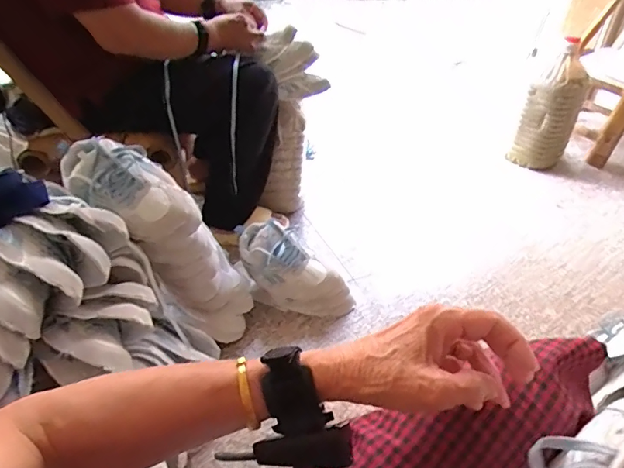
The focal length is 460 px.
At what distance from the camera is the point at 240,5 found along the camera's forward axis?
120.9 centimetres

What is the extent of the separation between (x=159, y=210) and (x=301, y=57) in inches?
22.54

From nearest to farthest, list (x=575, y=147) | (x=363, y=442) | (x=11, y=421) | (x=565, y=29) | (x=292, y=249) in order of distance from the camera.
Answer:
(x=11, y=421) < (x=363, y=442) < (x=292, y=249) < (x=575, y=147) < (x=565, y=29)

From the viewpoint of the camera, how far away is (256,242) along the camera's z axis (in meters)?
1.004

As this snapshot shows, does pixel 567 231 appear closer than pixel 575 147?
Yes

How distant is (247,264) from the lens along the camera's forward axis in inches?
40.29

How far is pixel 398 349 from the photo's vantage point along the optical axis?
327mm

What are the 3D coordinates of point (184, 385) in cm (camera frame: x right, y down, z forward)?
(-8.8, 10.5, 32.2)

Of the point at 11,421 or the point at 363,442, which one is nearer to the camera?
the point at 11,421

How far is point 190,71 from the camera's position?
1.020m

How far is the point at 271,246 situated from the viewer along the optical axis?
0.985 metres

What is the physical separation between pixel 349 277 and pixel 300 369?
81.6 cm

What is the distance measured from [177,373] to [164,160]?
2.716 ft

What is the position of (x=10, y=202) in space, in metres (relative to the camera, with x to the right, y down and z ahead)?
(-0.419, -0.044, 0.645)

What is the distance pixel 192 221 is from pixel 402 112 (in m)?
1.292

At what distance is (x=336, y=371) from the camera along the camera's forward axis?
0.324 m

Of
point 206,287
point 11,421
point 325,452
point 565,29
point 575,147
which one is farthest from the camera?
point 565,29

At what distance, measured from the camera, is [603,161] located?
1.587 m

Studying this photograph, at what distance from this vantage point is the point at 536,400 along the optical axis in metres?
0.379

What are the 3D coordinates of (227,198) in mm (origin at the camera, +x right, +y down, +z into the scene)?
(-238, -99, 1305)

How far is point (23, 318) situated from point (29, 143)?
55.6 cm

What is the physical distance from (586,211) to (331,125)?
876 millimetres

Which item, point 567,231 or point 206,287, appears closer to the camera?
point 206,287
